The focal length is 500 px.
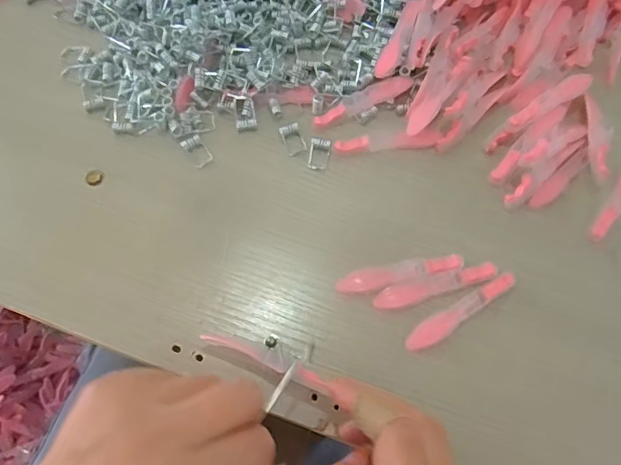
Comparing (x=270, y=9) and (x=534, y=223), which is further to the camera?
(x=270, y=9)

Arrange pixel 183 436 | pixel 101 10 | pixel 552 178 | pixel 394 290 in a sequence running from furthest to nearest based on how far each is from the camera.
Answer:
1. pixel 101 10
2. pixel 552 178
3. pixel 394 290
4. pixel 183 436

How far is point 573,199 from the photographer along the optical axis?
338mm

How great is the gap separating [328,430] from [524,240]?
180 mm

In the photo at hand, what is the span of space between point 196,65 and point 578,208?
277 mm

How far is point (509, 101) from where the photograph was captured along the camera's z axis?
0.371 meters

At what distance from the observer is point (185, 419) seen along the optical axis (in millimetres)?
201

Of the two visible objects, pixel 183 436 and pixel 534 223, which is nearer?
pixel 183 436

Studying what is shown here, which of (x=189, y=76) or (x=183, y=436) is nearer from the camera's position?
(x=183, y=436)

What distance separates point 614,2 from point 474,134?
169 mm

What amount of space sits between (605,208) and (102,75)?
0.357 metres

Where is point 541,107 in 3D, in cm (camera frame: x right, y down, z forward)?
(16.0, -8.7, 34.8)

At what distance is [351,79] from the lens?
364 millimetres

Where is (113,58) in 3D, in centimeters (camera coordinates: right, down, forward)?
(-14.3, -12.6, 35.8)

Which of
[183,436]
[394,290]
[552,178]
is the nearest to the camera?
[183,436]

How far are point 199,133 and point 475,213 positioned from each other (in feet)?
0.648

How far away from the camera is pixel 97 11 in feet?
1.227

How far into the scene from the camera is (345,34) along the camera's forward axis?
383 mm

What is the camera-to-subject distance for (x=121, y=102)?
0.343m

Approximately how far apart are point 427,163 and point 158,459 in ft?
0.818

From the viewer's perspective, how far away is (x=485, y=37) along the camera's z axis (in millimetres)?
374

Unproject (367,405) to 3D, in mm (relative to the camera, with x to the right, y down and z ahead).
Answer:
(26, 79, 226)

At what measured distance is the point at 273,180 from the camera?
362 millimetres
